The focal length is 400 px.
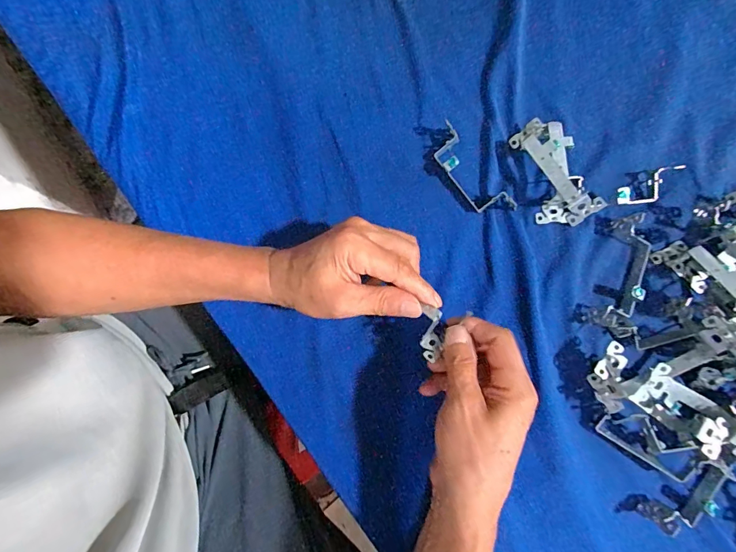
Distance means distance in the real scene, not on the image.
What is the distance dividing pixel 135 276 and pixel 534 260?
1.122 feet

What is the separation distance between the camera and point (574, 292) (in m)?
0.364

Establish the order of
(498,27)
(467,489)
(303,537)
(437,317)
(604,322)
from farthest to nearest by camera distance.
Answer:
(498,27), (303,537), (604,322), (437,317), (467,489)

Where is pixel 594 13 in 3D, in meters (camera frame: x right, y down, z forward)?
(0.244, -0.283, 0.428)

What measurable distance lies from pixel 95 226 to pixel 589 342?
41.9 centimetres

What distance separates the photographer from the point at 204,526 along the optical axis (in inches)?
15.16

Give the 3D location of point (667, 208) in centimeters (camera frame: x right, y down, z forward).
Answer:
(28.0, -6.3, 37.2)

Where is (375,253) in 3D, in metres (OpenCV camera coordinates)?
(0.005, -0.017, 0.289)

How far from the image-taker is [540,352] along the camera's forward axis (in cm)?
35.4

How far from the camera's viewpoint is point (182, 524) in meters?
0.322

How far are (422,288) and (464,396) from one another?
0.083 m

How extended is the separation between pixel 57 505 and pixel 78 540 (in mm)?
27

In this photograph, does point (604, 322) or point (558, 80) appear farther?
point (558, 80)

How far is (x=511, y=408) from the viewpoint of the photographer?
0.270 meters

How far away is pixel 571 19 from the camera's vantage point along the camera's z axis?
0.426 m

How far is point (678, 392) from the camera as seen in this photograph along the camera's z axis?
33.3 cm

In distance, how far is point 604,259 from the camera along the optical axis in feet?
1.208

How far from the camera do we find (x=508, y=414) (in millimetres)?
269

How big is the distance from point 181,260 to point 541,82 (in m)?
0.388

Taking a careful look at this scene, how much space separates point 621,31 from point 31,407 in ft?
2.011

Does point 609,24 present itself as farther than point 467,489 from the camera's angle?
Yes

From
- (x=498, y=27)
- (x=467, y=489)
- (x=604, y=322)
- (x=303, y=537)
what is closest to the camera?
(x=467, y=489)
